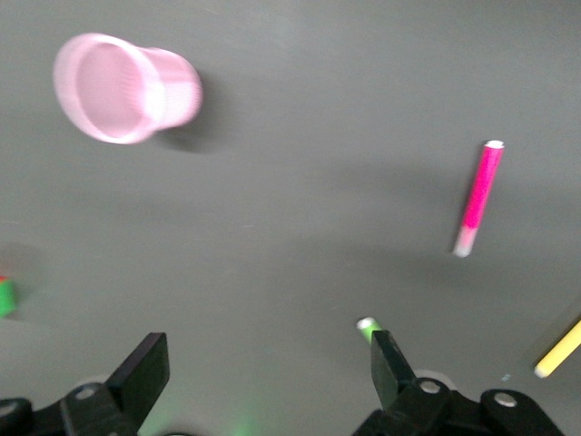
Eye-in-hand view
| the pink cup at (122, 91) measured width | 8.5 cm |
